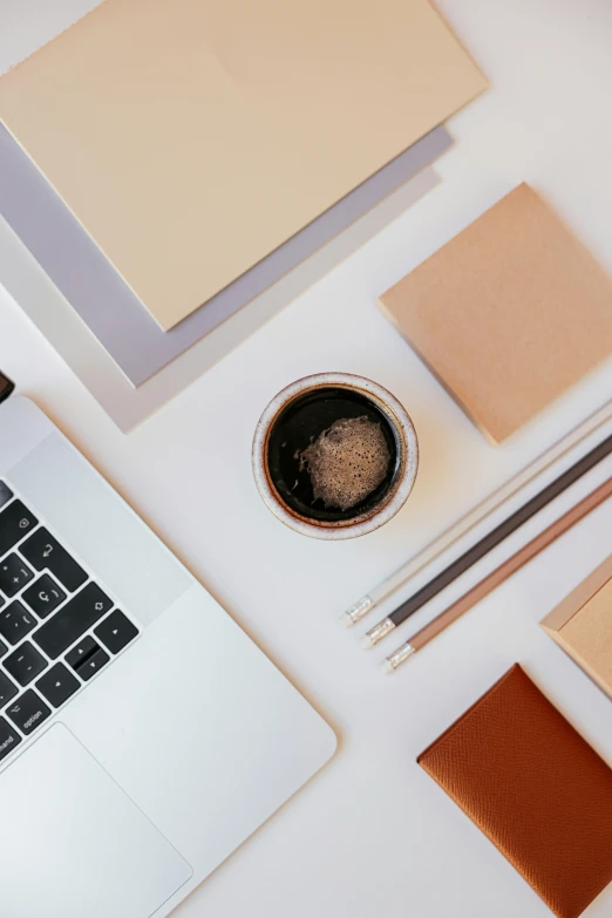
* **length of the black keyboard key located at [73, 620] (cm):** 3.8
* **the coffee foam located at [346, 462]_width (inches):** 1.7
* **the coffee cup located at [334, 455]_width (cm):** 7.6
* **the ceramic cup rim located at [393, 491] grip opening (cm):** 7.4
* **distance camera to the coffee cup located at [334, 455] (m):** 0.495
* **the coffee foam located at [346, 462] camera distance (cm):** 49.5
